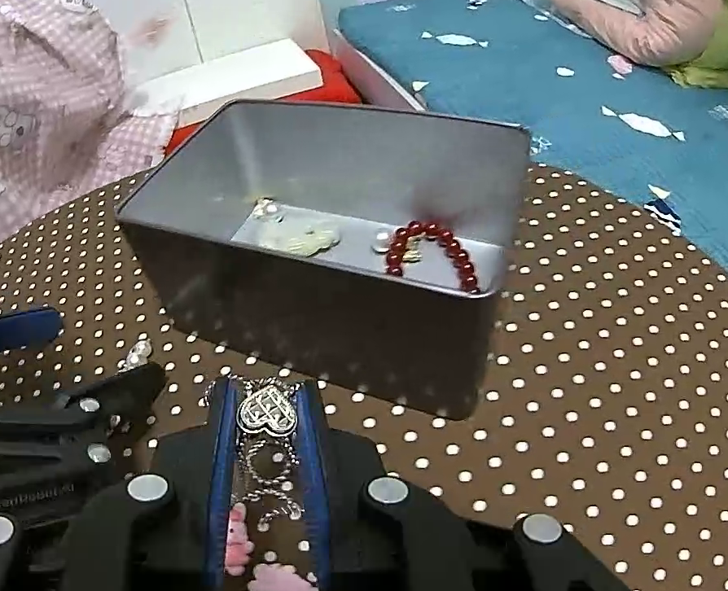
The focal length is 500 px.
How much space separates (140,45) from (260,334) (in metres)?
1.35

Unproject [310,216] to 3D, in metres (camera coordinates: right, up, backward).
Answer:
(-0.028, 0.041, -0.263)

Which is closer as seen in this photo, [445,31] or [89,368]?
[89,368]

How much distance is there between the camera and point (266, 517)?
0.16 meters

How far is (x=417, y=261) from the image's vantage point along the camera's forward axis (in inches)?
9.23

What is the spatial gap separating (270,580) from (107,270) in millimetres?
194

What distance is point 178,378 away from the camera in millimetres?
204

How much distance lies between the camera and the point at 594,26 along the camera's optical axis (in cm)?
102.7

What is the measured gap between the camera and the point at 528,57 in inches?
39.68

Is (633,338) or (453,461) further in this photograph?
(633,338)

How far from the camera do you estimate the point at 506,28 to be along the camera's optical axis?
1122mm

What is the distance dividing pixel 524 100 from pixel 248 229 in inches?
31.40

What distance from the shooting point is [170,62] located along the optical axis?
1.25 m

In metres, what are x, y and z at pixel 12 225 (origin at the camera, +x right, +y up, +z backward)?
(-0.558, 0.109, -0.658)

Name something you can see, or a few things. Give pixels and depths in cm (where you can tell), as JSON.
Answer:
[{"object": "grey metal tin", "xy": [321, 260]}, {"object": "red bead bracelet", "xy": [435, 247]}, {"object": "silver heart pendant", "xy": [265, 413], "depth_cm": 11.6}, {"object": "blue bed", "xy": [671, 146], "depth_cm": 75.7}]

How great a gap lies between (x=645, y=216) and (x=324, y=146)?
6.99 inches

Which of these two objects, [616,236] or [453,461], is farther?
[616,236]

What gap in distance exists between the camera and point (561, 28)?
1121mm
